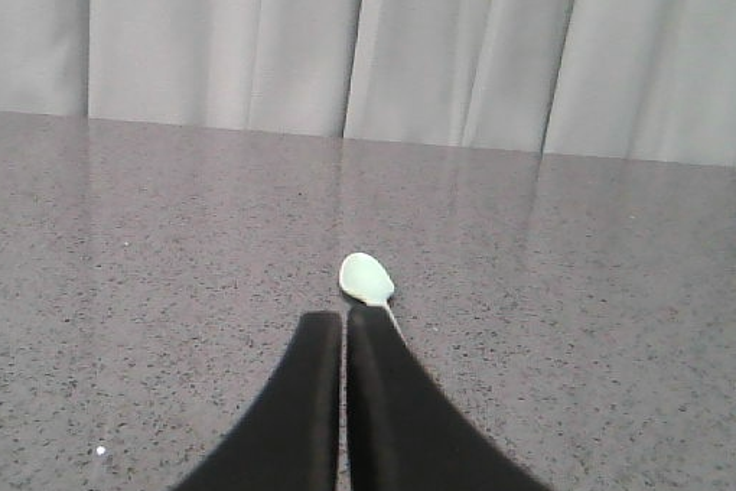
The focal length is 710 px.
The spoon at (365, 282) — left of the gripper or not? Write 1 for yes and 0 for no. 0
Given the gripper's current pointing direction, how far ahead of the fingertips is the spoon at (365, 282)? 26.9 cm or so.
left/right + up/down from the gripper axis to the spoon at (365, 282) Move 2.0 cm to the right and 14.3 cm down.
